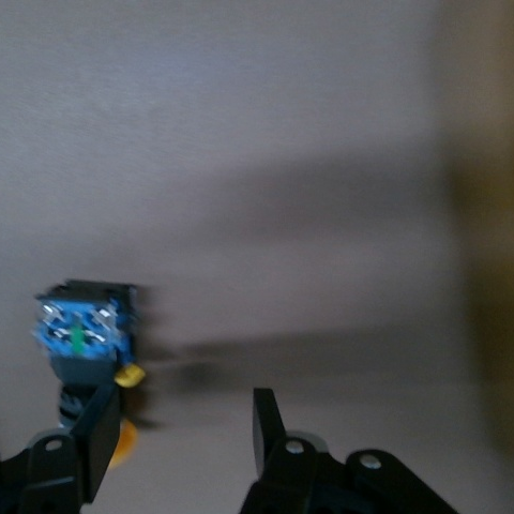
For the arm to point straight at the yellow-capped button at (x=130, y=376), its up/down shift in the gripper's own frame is 0.9 cm up.
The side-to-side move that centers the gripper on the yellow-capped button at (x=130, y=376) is 2.5 cm left.
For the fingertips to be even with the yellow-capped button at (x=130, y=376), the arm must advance 1.2 cm.
